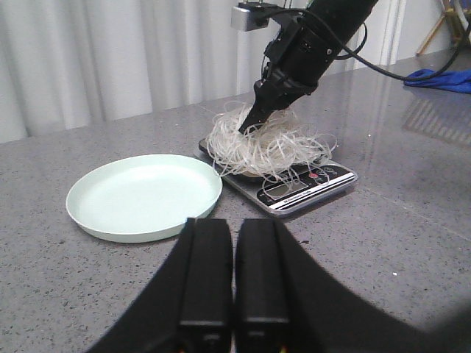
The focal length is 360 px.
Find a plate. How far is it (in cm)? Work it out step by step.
Location: (140, 198)
Edge pixels: (66, 208), (221, 189)
Apparent size = sqrt((221 - 66)^2 + (208 - 189)^2) = 156 px
Actual size: about 17.8 cm
Distance from the camera = focal length * actual size / apparent size = 360 * 17.8 / 156 = 41.1 cm
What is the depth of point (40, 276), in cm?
34.3
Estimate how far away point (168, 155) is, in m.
0.527
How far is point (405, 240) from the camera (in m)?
0.387
